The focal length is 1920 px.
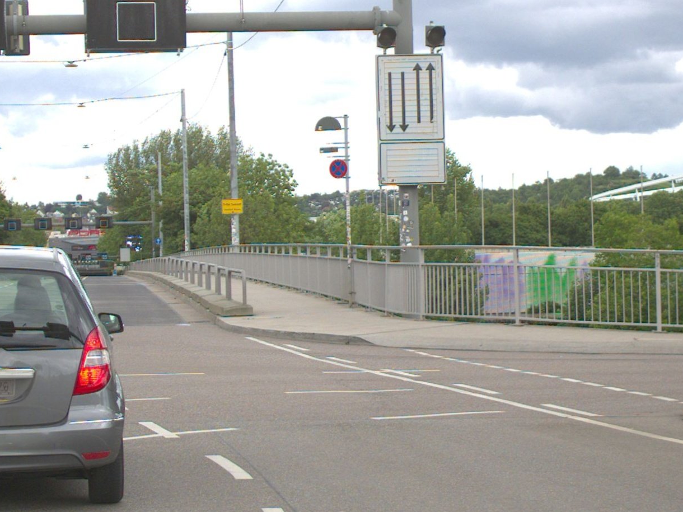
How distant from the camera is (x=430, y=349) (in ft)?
96.3

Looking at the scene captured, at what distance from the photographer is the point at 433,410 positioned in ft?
60.4

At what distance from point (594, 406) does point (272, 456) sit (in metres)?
5.66

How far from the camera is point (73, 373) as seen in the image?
1061 centimetres

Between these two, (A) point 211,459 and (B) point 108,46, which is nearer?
(A) point 211,459

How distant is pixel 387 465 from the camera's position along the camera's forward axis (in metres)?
13.7

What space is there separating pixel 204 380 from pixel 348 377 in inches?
72.3

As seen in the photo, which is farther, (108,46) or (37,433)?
(108,46)

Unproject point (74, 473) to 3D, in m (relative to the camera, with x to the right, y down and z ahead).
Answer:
(-1.47, 1.20, 10.54)

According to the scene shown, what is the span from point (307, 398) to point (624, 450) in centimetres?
565

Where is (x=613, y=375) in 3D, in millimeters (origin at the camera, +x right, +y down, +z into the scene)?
(3272, 1438, 23239)

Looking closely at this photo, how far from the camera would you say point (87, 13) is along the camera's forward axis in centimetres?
3500

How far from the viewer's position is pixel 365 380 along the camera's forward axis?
22753 millimetres

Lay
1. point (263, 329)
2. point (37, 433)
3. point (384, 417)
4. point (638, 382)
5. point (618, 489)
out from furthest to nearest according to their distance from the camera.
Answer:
1. point (263, 329)
2. point (638, 382)
3. point (384, 417)
4. point (618, 489)
5. point (37, 433)

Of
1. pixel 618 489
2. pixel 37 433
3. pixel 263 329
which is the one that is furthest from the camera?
pixel 263 329

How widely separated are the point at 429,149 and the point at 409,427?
19.1 metres

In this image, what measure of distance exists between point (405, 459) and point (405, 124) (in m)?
21.8

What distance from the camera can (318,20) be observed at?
35.5 metres

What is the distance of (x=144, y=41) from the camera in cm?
3469

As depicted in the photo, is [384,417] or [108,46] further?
[108,46]

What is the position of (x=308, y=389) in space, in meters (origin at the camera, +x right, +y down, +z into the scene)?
(-0.36, 1.46, 21.16)

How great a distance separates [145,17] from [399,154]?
17.3 ft

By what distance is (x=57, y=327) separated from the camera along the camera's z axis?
11.1 metres
